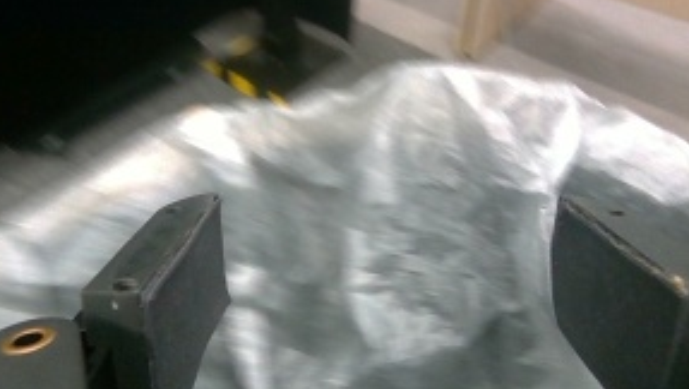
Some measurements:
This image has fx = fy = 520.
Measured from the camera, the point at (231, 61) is 5.1 ft away.
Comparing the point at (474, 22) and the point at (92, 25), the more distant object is the point at (474, 22).
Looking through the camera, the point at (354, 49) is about 5.5 ft away.
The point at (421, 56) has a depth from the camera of 5.5 ft.
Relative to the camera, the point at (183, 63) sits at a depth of 4.9 ft.
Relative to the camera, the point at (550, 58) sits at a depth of 5.5 ft.
